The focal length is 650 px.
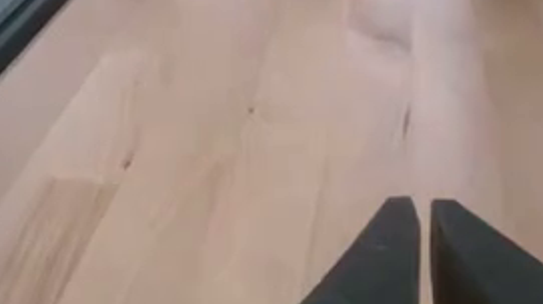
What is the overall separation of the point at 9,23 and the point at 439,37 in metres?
0.28

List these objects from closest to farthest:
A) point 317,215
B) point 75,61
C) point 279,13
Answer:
point 317,215 → point 75,61 → point 279,13

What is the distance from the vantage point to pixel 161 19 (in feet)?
1.48

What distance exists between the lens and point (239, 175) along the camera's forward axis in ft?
1.10

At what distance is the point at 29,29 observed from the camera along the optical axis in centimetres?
43.2

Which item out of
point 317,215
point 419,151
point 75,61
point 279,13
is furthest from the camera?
point 279,13

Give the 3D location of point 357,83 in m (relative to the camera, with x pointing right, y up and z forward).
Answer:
(0.055, 0.043, 0.401)

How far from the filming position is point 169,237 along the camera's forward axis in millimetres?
302

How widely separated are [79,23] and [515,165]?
291 mm

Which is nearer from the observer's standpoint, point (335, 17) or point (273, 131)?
point (273, 131)

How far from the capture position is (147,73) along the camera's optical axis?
0.40m

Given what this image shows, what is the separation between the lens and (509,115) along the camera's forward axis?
1.245 feet

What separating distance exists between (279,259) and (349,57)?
177 millimetres

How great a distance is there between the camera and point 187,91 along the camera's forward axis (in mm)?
389

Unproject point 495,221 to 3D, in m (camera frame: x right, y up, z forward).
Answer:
(0.112, -0.035, 0.312)

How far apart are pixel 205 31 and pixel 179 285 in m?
0.21

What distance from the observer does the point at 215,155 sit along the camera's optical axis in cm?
34.6

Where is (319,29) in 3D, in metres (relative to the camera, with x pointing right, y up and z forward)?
(0.035, 0.086, 0.449)

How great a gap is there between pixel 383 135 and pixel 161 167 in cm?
12.1

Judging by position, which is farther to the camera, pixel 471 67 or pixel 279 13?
pixel 279 13

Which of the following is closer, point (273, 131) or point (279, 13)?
point (273, 131)

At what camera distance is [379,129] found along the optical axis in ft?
1.20
